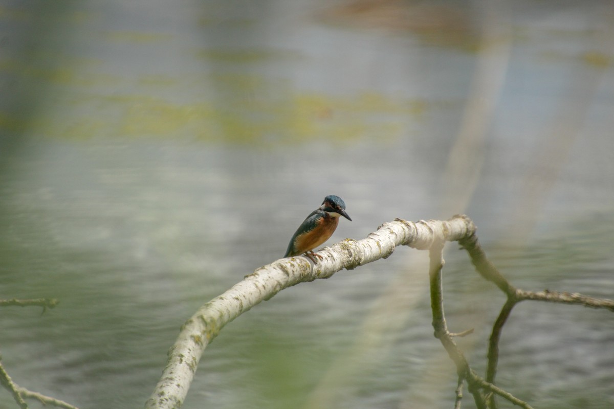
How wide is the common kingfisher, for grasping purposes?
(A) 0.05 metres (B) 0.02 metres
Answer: (A) 0.05 metres
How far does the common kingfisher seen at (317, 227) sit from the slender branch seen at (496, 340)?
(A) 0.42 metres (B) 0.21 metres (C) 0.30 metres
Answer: (A) 0.42 metres
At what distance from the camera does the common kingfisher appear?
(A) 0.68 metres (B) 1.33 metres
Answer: (B) 1.33 metres
